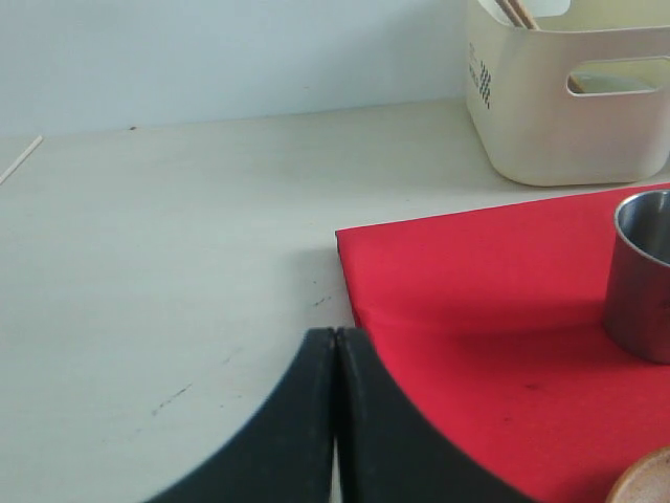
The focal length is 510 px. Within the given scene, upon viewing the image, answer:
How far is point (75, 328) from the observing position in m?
0.38

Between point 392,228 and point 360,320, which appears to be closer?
point 360,320

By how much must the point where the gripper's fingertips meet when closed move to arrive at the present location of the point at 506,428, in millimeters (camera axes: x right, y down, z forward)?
(90, 74, 155)

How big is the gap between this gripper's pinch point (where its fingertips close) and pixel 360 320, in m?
0.23

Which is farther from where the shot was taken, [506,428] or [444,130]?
[444,130]

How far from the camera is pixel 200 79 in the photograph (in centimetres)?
63.8

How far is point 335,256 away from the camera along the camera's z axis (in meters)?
0.42

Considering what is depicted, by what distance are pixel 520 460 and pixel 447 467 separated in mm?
226

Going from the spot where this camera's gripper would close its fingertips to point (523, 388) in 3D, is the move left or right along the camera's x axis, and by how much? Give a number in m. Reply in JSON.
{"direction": "right", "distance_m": 0.106}

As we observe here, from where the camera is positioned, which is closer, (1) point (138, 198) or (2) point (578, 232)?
(2) point (578, 232)

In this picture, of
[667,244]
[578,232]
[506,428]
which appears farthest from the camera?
[578,232]

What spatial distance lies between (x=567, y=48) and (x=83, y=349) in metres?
0.42

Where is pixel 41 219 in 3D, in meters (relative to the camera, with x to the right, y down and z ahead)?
(-0.286, -0.009, 0.510)

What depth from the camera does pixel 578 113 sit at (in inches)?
16.82

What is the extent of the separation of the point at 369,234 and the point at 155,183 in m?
0.26

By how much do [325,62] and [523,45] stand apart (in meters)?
0.28

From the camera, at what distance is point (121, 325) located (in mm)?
378

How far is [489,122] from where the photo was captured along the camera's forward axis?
19.90 inches

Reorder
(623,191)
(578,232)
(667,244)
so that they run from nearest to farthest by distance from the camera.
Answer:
(667,244) < (578,232) < (623,191)

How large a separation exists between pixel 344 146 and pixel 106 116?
1.040 ft

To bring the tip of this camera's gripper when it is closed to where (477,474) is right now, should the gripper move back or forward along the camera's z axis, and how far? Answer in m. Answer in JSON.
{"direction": "back", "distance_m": 0.055}

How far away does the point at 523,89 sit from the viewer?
432mm

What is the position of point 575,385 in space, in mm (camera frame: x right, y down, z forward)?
(136, 88, 292)

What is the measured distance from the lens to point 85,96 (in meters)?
0.65

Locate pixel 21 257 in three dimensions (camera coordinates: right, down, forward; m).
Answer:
(-0.275, 0.026, 0.460)

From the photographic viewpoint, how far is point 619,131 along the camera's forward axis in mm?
435

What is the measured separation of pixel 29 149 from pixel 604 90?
667 millimetres
